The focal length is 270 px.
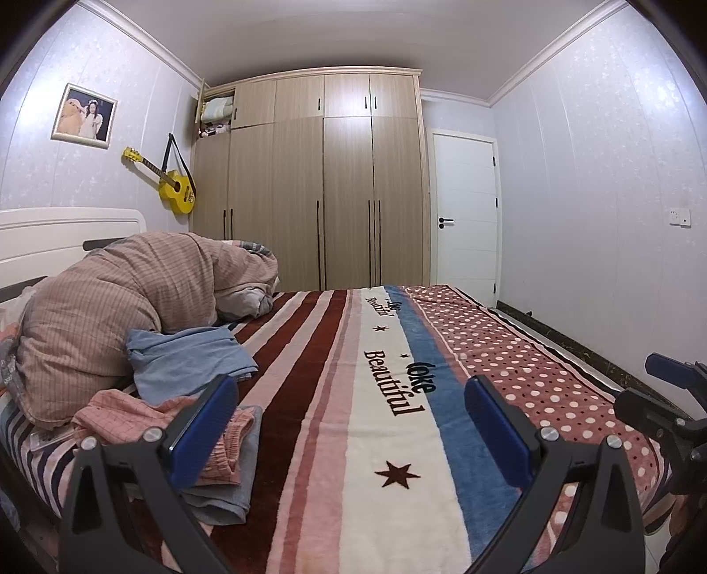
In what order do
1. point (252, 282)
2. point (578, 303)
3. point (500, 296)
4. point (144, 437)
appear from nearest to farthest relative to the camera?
point (144, 437)
point (252, 282)
point (578, 303)
point (500, 296)

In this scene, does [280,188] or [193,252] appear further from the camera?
[280,188]

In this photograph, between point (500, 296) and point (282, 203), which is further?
point (500, 296)

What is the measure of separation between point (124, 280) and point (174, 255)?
0.682 ft

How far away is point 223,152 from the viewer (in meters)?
2.02

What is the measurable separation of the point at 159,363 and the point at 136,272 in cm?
26.8

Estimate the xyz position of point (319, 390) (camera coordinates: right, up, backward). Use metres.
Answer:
(-0.064, -0.185, -0.520)

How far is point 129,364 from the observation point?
1.574ft

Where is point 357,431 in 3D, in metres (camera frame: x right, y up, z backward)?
(0.009, -0.210, -0.390)

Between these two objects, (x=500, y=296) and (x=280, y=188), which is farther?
(x=500, y=296)

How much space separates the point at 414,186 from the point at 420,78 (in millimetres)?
1359

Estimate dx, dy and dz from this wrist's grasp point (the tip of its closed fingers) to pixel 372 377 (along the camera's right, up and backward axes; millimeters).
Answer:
(46, -138, -437)

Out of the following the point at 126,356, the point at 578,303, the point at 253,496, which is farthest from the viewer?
the point at 578,303

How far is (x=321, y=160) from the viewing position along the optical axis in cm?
205.0

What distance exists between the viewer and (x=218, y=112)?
73.29 inches

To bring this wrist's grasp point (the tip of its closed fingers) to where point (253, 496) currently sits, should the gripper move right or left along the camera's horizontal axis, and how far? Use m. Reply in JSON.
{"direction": "left", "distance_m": 0.120}

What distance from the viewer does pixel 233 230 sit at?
217.2 cm

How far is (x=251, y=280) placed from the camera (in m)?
1.05

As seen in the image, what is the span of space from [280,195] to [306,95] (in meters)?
0.99

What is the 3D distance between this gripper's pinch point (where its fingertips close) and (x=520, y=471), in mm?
91

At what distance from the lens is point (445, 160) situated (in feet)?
8.37

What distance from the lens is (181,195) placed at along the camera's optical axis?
1.88 metres

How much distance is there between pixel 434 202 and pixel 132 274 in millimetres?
2747

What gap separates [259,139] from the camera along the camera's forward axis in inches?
78.59

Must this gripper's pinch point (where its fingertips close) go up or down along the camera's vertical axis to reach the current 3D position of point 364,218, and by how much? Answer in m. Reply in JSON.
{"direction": "up", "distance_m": 0.685}

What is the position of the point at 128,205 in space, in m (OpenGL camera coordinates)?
(-1.554, 0.645, -1.332)

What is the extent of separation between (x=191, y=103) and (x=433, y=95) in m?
2.58
